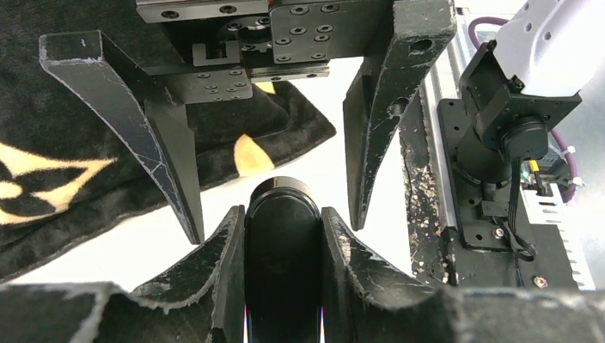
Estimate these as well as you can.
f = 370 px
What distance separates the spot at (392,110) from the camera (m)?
0.155 m
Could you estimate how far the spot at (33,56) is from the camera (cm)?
28.3 cm
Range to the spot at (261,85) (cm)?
42.9 cm
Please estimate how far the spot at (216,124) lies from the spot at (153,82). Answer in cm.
22.9 cm
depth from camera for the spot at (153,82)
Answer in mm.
157 mm
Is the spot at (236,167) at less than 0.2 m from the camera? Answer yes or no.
No
